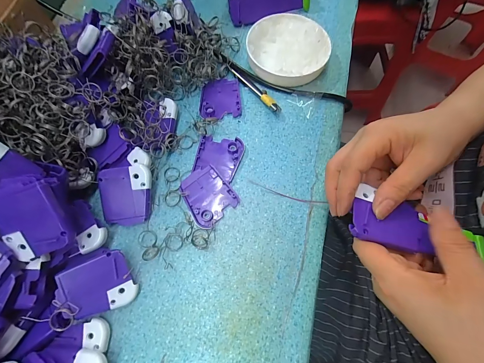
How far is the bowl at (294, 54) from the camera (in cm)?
33.7
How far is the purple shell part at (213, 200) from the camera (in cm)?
28.5
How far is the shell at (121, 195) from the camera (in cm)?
27.2
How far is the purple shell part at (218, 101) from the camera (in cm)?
32.8
